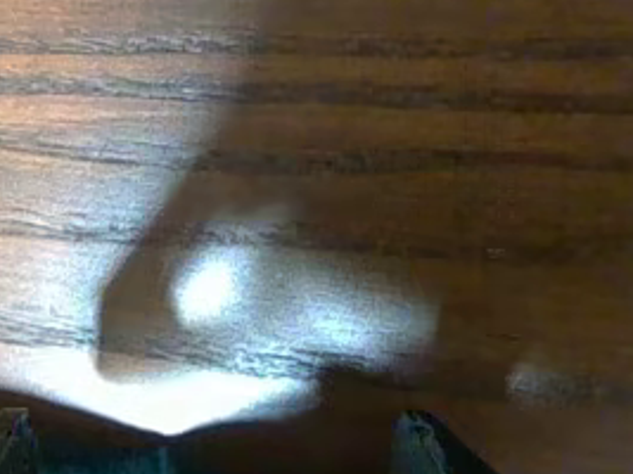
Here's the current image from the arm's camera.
> How far from the camera would you say the point at x=608, y=152 is, in inches? Leave out the unit.
3.3
> Depth reading at the point at x=224, y=15, in inches? Leave out the unit.
3.4
> At what distance from the camera does the point at x=586, y=290 appear, in inches? Leave out the unit.
3.6
